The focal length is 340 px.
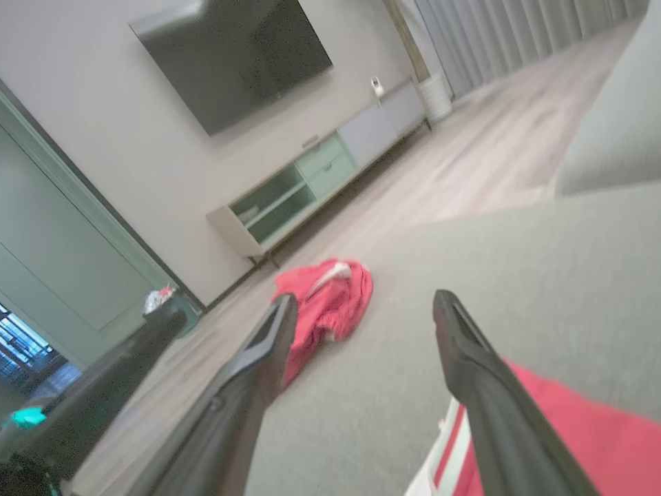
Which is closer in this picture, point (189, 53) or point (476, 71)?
point (189, 53)

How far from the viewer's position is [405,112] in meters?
2.916

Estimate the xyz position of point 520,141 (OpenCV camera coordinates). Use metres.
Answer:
(0.941, -0.530, 1.641)

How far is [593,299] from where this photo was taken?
0.214m

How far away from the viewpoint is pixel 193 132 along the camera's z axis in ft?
7.817

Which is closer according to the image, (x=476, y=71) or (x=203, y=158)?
(x=203, y=158)

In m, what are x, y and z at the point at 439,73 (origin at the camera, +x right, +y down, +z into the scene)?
(1.034, -1.649, 3.238)

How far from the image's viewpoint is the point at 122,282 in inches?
96.71

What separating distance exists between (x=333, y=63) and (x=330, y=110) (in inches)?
16.38

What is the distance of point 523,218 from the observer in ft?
1.194

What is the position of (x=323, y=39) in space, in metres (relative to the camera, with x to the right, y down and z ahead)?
(-0.048, -1.733, 2.958)

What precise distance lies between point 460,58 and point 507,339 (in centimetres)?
422.1

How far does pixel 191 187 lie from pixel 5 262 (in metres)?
1.178

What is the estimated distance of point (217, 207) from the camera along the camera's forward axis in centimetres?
243.5

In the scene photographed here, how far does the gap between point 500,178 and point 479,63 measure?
2816 millimetres

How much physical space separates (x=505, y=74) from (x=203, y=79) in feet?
9.547

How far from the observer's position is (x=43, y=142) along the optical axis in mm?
1996

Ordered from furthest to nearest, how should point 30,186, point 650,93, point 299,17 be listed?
point 299,17 > point 30,186 > point 650,93

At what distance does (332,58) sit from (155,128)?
1.577 m

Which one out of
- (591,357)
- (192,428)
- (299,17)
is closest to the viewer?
(192,428)

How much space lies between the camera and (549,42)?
300.9 cm

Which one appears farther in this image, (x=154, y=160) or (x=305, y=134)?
(x=305, y=134)

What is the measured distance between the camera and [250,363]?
0.080 metres
